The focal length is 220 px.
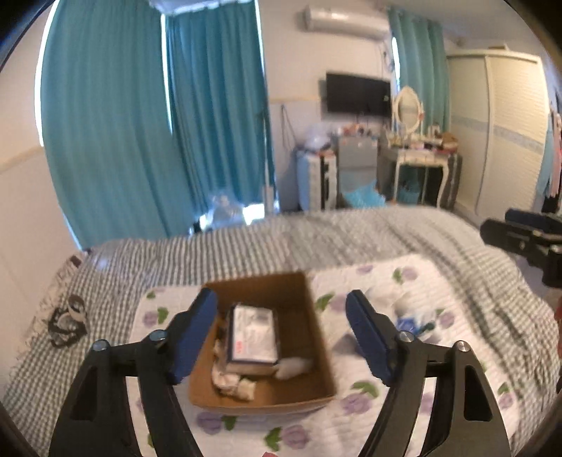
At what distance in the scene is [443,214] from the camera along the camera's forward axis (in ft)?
2.181

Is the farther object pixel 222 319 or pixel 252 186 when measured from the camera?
pixel 252 186

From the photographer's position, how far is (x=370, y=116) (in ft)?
6.057

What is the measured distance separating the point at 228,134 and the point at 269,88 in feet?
2.008

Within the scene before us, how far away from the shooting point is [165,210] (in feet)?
5.001

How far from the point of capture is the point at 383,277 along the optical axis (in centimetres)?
45.2

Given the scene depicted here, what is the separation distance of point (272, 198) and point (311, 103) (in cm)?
102.8

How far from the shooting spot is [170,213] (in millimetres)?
1614

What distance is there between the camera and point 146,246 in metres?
0.652

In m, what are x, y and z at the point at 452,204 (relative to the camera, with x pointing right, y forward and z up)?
(2.096, 1.969, 0.386)

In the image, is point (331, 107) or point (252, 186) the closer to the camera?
point (331, 107)

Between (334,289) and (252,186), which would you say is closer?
(334,289)

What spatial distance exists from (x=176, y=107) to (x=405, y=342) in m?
2.261

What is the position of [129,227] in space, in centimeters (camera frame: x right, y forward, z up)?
(-87.2, 105.3, 5.0)

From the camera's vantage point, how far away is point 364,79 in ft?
5.251

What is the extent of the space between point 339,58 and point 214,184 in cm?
184.1

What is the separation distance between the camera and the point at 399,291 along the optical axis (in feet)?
1.380

